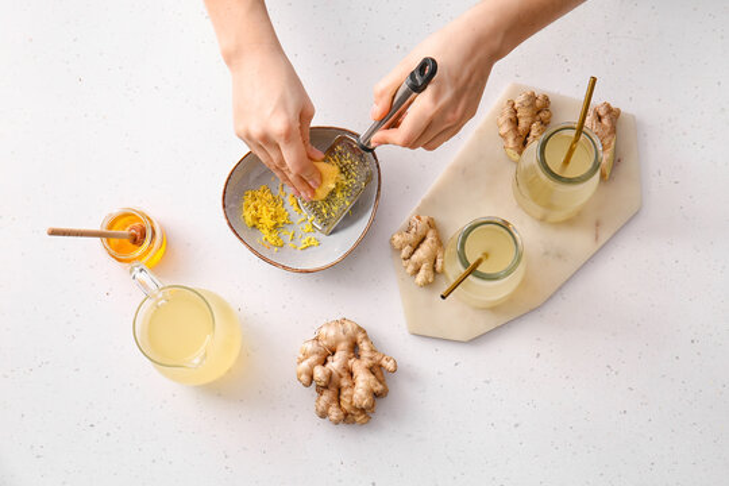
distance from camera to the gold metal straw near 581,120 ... 101.9 centimetres
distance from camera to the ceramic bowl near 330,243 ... 113.9 centimetres
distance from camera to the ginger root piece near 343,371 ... 111.3 centimetres
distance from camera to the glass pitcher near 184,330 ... 109.6 centimetres
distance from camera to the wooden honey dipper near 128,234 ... 111.3 centimetres
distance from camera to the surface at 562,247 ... 114.0 centimetres
